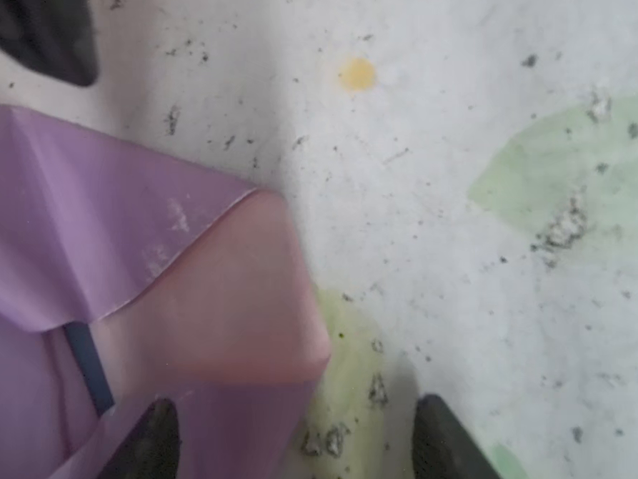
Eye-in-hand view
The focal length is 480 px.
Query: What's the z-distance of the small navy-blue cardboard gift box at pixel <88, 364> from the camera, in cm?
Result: 12.7 centimetres.
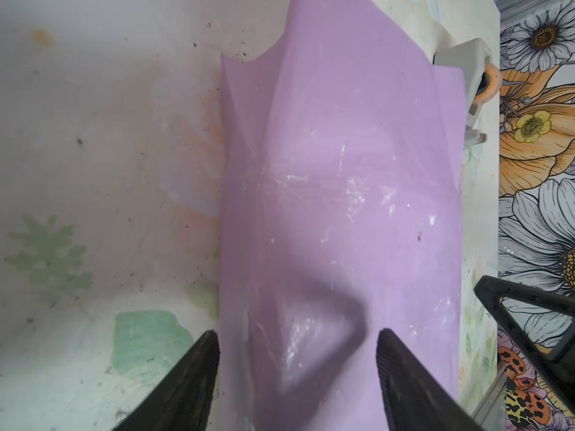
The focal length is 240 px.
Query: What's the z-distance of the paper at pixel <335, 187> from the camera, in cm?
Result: 8.6 centimetres.
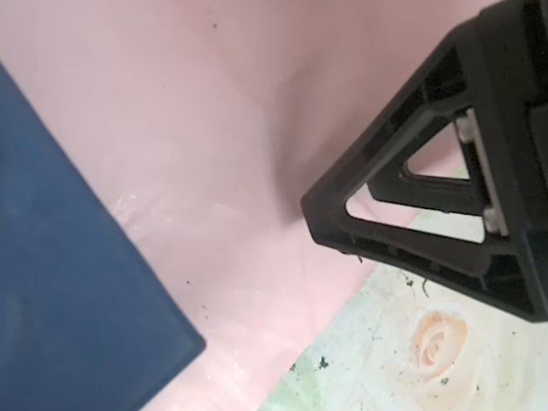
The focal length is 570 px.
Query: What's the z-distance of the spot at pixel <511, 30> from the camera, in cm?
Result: 11.2 centimetres.
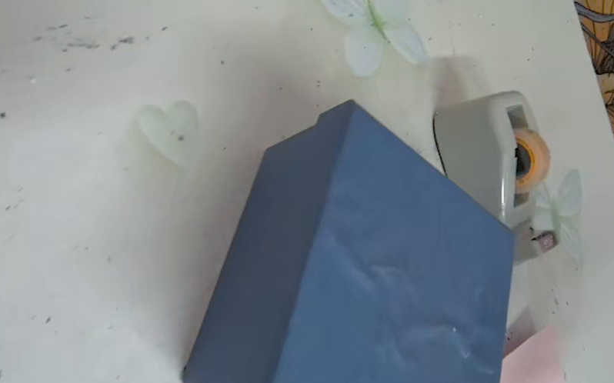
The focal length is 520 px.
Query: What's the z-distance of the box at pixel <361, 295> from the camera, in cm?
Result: 22.2 centimetres.
